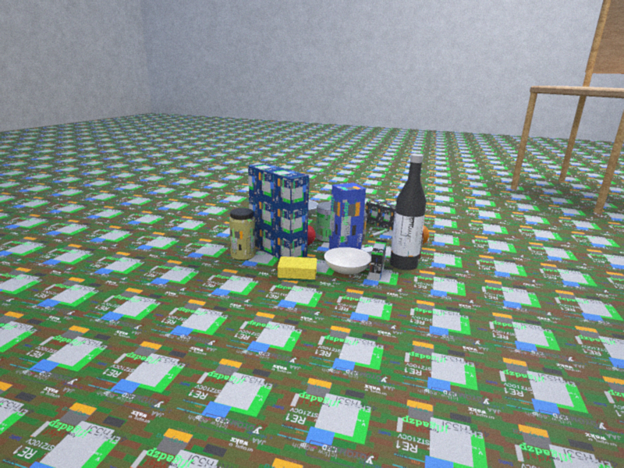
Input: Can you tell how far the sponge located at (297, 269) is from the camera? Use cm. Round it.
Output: 101 centimeters
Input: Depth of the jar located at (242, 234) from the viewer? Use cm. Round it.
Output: 109 centimeters
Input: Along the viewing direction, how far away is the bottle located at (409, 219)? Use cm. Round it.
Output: 105 centimeters
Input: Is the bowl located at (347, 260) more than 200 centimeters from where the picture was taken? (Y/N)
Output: N
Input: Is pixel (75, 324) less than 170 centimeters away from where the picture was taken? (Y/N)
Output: Y
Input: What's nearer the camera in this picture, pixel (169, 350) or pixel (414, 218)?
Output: pixel (169, 350)
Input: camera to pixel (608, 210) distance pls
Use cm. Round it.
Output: 166 centimeters
